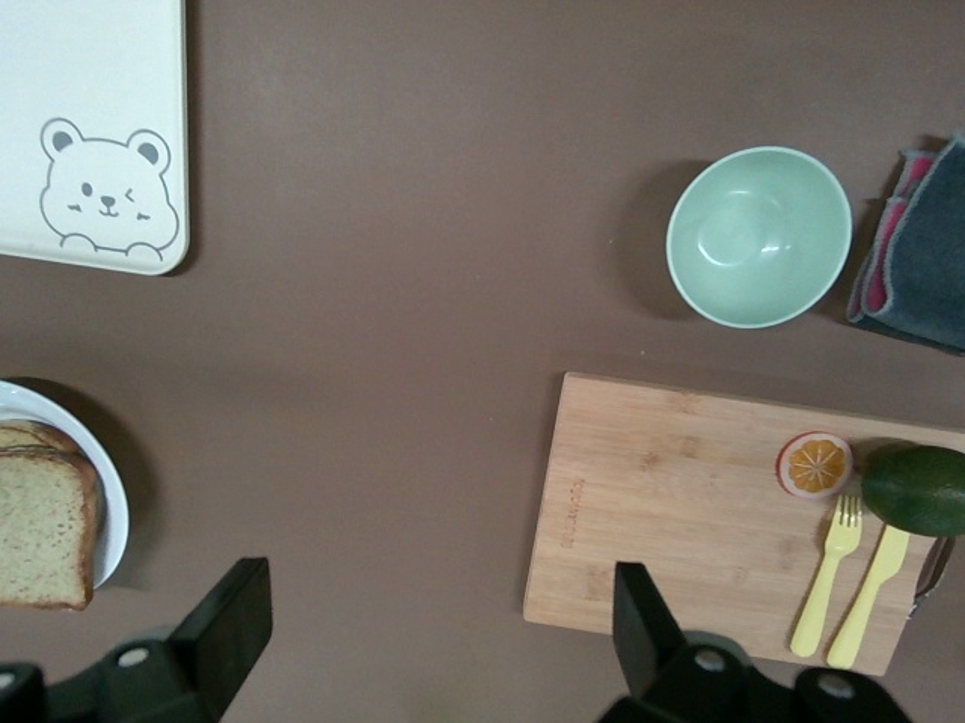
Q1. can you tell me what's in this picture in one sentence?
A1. a brown tabletop seen from above with a wooden board holding an avocado, a citrus slice and a yellow fork and knife, plus a pale green bowl, a folded cloth, a plate of bread and a white board with a bear drawing, with black gripper fingers at the bottom.

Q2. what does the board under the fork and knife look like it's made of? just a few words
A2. light wood, maybe bamboo

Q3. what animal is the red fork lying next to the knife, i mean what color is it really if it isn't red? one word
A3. yellow

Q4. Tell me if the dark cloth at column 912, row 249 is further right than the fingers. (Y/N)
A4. Y

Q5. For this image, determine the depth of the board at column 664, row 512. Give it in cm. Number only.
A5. 49.1

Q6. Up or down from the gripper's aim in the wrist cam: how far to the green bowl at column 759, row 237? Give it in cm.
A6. 12.2 up

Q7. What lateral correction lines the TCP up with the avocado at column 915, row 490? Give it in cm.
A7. 31.9 to the right

